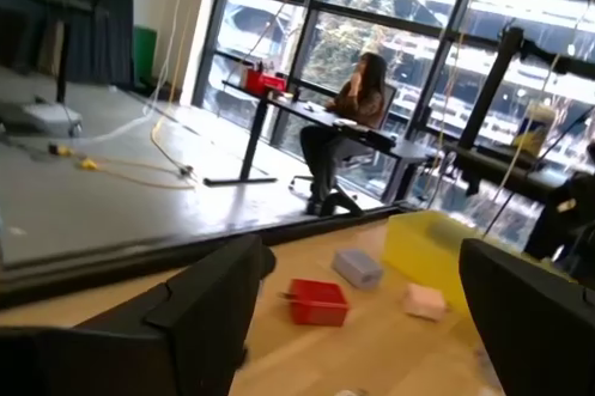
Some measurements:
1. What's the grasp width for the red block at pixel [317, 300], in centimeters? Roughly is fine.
6 centimeters
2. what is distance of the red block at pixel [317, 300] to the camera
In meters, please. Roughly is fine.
0.40 meters
